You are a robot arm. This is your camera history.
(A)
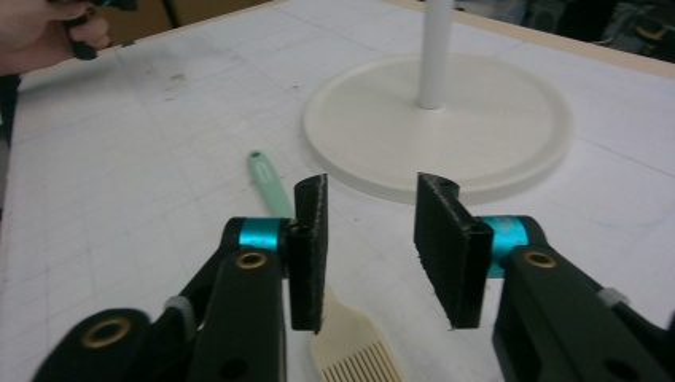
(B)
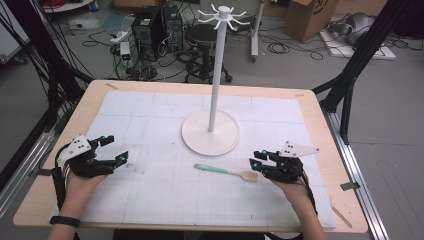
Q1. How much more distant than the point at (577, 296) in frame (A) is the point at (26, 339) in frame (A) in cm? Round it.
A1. ~12 cm

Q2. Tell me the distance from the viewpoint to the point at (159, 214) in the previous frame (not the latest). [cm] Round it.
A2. ~24 cm

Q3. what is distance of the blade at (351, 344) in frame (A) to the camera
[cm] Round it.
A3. ~16 cm

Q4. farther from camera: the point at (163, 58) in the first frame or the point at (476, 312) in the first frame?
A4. the point at (163, 58) in the first frame

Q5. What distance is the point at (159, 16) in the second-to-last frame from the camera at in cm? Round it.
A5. ~173 cm

